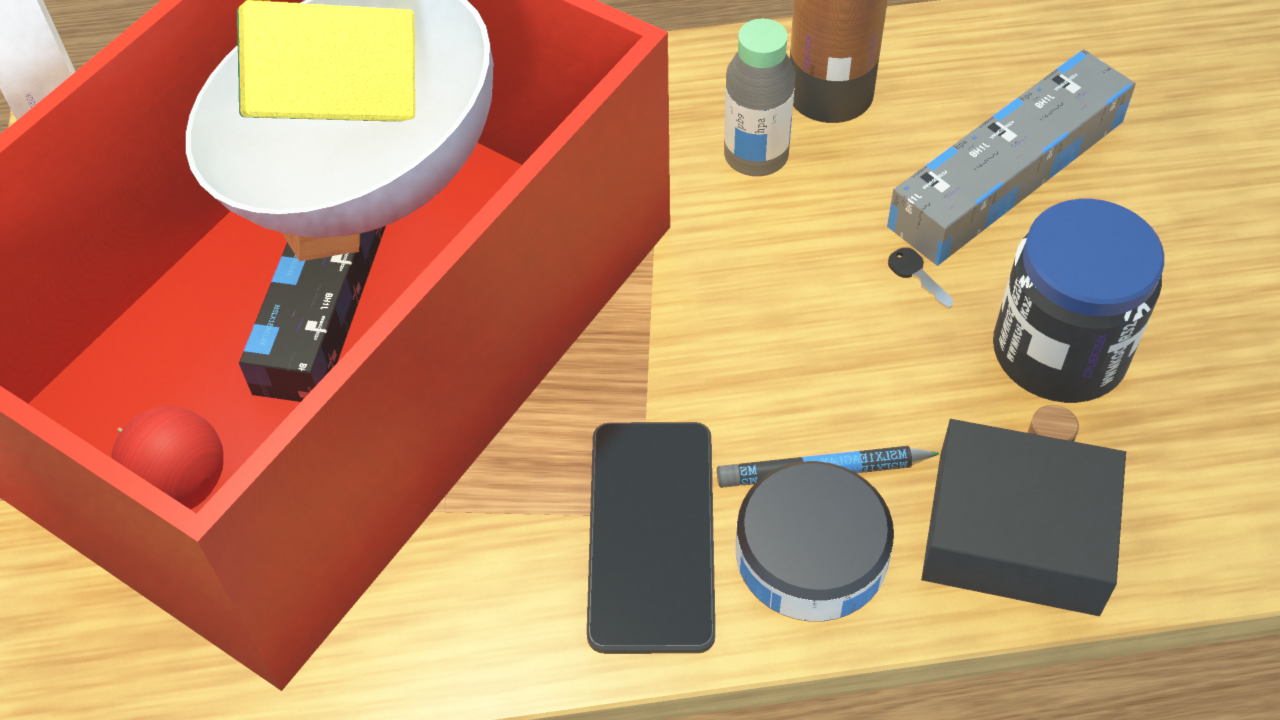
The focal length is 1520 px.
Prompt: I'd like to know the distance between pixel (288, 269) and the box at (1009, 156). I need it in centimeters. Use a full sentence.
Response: Measured in 3D, the distance from pixel (288, 269) to the box at (1009, 156) is 45.6 centimeters.

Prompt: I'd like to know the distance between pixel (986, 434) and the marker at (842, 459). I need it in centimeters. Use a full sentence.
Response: Measured in 3D, the distance from pixel (986, 434) to the marker at (842, 459) is 8.2 centimeters.

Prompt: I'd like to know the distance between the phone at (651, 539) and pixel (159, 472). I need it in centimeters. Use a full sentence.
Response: Measured in 3D, the distance from the phone at (651, 539) to pixel (159, 472) is 27.1 centimeters.

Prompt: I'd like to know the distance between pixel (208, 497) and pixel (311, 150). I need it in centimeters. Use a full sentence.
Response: Measured in 3D, the distance from pixel (208, 497) to pixel (311, 150) is 21.4 centimeters.

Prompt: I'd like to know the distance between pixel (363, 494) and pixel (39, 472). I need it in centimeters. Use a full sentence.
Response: Measured in 3D, the distance from pixel (363, 494) to pixel (39, 472) is 16.1 centimeters.

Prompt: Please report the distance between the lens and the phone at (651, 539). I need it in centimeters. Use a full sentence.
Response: The phone at (651, 539) appears at a camera distance of 84.8 centimeters.

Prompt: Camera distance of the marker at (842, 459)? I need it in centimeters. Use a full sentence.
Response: The camera's distance to the marker at (842, 459) comes out to 86.9 centimeters.

